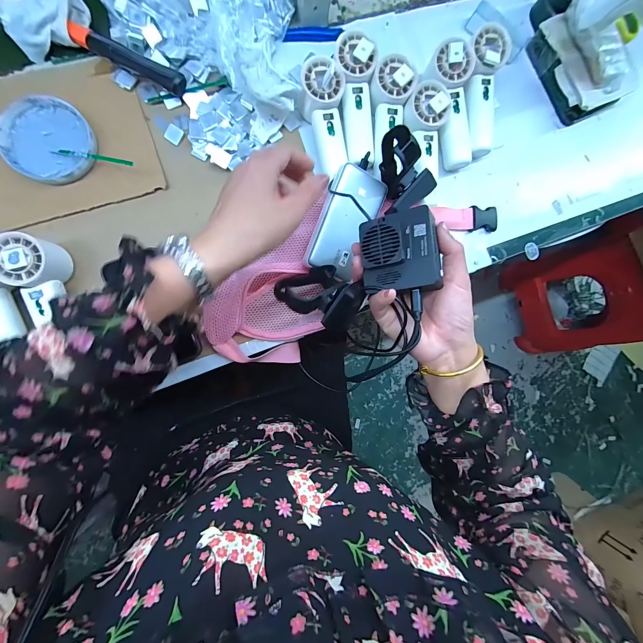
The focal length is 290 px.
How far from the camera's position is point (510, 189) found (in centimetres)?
46.6

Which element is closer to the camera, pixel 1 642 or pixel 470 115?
pixel 1 642

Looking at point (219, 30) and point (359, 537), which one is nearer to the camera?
point (359, 537)

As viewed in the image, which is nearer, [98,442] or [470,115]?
[98,442]

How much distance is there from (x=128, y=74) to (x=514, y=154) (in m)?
0.566

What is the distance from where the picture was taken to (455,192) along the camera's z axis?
0.449m

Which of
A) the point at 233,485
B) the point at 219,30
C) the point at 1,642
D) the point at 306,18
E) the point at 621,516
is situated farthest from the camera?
the point at 621,516

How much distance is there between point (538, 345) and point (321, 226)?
3.955ft

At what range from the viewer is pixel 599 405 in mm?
1275

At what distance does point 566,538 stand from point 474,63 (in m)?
0.568

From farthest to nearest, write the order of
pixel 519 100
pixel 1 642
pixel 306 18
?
pixel 519 100 → pixel 306 18 → pixel 1 642

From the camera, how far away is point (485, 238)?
17.82 inches

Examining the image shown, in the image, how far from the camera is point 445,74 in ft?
1.309

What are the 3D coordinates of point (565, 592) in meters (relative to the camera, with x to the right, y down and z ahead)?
(0.185, 0.206, 0.222)

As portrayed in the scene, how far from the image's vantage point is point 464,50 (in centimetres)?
39.7

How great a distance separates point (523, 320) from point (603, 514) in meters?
0.839

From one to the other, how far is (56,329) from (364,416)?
3.559ft

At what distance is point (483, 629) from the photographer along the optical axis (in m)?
0.158

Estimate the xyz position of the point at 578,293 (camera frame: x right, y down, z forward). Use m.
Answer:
(1.173, -0.127, 1.335)

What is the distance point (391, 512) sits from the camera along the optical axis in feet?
0.732

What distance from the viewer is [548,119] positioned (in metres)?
0.478

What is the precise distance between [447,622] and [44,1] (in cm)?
71.6

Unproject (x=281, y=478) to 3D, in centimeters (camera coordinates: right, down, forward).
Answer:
(-3.2, 12.7, 23.6)
